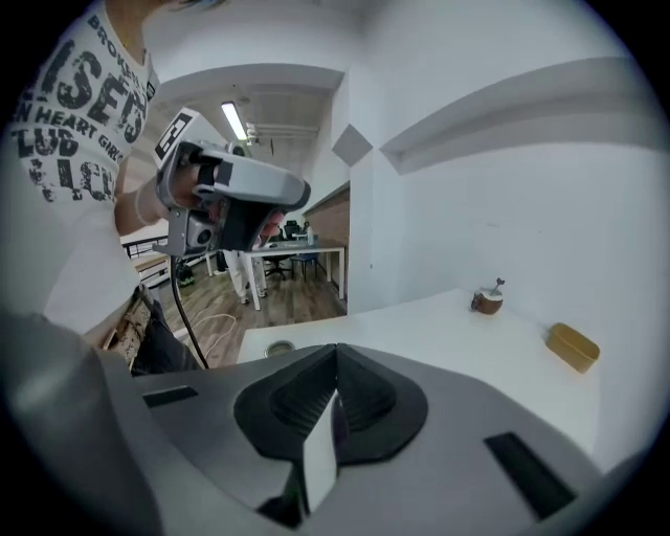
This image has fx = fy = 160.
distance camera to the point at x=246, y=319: 1.82m.
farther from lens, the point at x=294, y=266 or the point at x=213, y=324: The point at x=294, y=266.
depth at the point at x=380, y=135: 0.80m.
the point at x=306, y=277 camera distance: 3.47m.
